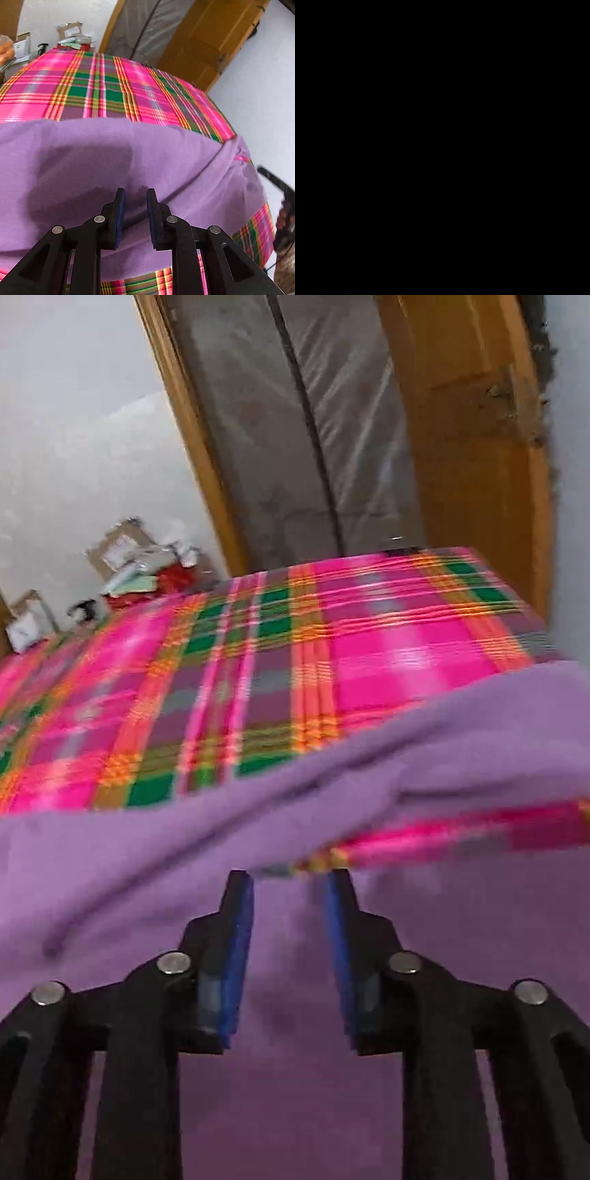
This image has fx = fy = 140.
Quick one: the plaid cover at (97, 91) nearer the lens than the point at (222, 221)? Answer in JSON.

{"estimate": false}

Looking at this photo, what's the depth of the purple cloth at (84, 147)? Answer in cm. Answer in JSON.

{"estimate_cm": 12.6}

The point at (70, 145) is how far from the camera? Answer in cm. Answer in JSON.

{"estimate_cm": 12.2}

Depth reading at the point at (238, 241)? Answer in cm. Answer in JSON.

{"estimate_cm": 17.9}

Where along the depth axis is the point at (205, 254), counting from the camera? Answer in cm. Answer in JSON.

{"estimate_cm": 5.7}

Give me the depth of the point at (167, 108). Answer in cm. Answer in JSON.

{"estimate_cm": 32.9}

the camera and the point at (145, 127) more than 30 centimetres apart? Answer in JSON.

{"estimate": false}

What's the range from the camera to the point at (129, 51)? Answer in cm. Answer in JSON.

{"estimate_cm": 149.1}

